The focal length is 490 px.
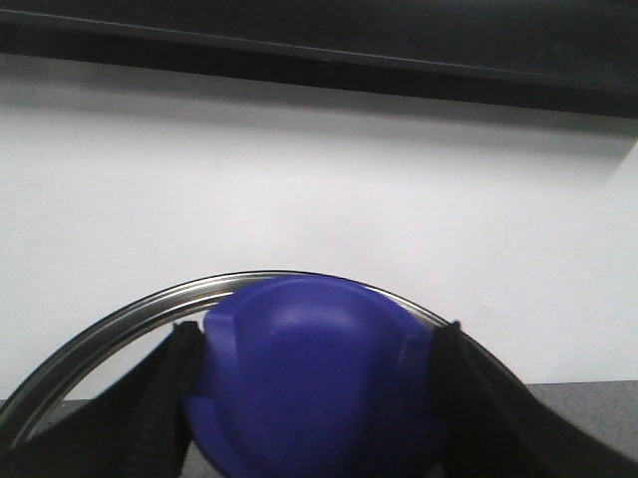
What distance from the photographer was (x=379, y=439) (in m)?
0.104

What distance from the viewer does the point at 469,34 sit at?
31.4 centimetres

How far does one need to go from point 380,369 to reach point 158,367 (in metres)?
0.051

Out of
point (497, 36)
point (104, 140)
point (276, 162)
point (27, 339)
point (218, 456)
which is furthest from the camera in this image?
point (27, 339)

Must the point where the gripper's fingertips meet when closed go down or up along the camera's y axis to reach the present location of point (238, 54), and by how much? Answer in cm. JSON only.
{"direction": "up", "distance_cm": 12.6}

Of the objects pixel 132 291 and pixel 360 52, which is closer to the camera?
pixel 360 52

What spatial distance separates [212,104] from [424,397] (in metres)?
0.288

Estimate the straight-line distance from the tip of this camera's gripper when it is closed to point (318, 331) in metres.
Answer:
0.007

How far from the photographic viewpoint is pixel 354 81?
301mm

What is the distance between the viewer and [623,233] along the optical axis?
0.467m

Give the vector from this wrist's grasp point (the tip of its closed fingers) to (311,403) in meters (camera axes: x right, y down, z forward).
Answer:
(-0.001, 0.008, -0.008)

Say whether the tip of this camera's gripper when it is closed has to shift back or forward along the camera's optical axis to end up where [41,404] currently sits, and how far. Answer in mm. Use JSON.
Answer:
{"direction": "forward", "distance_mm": 28}

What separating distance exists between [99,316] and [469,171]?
32.7cm

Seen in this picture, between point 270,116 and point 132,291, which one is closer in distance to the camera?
point 270,116

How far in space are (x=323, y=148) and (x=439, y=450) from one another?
0.977 feet

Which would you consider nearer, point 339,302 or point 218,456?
point 218,456

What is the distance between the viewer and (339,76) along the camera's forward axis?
29.8 centimetres

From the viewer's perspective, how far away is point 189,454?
126 millimetres

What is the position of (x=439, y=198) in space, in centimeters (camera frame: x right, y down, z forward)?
(10.1, -1.7, 41.6)

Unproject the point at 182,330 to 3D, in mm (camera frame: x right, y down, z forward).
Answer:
(-29, 23, 104)

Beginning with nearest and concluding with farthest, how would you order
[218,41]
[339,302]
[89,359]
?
[339,302] → [89,359] → [218,41]

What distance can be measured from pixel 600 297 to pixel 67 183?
0.493 meters

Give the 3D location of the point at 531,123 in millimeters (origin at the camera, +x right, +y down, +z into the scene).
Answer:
(173, -78, 404)

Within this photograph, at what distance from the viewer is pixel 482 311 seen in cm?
47.7

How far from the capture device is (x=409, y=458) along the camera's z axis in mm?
98

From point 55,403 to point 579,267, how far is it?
463 mm

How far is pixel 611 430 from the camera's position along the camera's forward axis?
19.01 inches
